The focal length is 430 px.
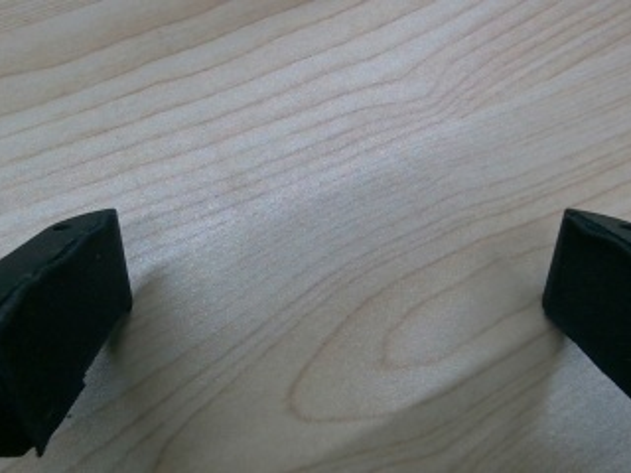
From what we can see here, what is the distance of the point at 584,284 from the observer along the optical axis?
0.08m

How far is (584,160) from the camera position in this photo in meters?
0.12

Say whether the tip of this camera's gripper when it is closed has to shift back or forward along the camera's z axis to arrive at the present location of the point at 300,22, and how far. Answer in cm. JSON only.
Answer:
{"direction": "forward", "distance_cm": 1.9}

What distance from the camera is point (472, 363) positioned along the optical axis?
0.313ft

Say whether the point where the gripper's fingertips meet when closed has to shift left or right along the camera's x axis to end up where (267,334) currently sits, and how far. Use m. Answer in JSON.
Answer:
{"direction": "left", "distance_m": 0.019}

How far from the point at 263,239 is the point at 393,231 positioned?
1.27 inches

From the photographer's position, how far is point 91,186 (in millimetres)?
108

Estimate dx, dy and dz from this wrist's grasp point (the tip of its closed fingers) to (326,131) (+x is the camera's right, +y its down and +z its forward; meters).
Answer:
(-0.005, -0.031, 0.005)

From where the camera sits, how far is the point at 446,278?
0.10 m

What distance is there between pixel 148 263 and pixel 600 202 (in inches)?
4.54

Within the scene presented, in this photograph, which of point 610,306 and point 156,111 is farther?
point 156,111

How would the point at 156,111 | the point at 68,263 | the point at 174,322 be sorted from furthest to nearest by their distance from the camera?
the point at 156,111
the point at 174,322
the point at 68,263

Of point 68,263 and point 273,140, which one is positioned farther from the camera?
point 273,140

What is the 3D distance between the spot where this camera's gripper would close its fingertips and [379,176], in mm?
20

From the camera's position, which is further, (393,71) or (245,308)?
(393,71)

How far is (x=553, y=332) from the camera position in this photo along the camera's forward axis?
99mm

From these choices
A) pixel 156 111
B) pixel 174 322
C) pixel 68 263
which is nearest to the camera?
pixel 68 263

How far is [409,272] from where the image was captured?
103mm

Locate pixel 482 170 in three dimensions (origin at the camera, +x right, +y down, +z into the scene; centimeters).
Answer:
(4.4, -1.8, 11.4)

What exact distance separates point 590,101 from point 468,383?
0.296 ft

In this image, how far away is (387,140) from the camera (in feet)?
0.38

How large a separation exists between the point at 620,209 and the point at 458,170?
43 millimetres

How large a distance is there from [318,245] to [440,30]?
80 millimetres

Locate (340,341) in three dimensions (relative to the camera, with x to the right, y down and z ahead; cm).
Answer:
(0.5, 2.4, 9.6)

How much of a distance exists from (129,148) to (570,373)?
0.12m

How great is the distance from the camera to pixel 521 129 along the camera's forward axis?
0.12 m

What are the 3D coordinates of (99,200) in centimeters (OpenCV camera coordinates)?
(-5.4, -0.9, 10.7)
